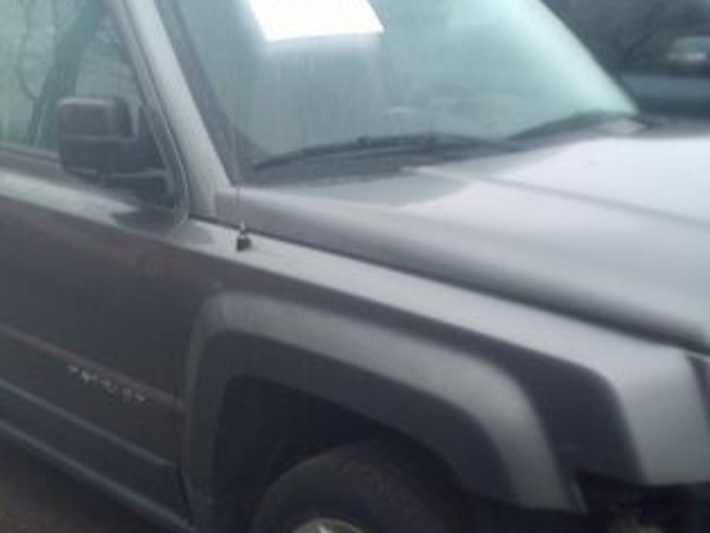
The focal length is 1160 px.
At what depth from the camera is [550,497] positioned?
78.1 inches

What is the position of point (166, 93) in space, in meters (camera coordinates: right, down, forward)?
(-0.47, -0.42, 2.92)

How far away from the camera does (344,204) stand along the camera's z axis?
8.49 ft

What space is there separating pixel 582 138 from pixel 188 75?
3.52 ft

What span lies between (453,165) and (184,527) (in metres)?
1.19

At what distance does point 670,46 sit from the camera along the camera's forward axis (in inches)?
226

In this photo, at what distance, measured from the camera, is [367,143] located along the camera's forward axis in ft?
9.82

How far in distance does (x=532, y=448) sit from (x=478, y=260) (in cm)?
41

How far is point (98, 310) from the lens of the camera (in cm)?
315

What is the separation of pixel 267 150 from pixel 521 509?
1.21 m

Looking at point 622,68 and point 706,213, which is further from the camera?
point 622,68

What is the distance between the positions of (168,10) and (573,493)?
5.69 feet

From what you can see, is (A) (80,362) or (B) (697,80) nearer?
(A) (80,362)

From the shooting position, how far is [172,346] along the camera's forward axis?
2891 mm

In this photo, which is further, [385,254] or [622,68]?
[622,68]

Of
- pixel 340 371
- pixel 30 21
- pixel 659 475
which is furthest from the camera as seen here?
pixel 30 21

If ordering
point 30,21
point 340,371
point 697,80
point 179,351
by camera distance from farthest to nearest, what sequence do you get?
point 697,80 > point 30,21 > point 179,351 > point 340,371

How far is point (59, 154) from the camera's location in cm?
299

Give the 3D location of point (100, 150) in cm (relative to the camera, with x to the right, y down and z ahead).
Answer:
(-61, -28, 283)

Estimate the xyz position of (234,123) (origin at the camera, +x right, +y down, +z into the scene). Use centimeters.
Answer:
(-30, -35, 292)

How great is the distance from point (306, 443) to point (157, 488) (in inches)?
23.5

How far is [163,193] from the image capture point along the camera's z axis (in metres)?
2.88

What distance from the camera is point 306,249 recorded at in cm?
256
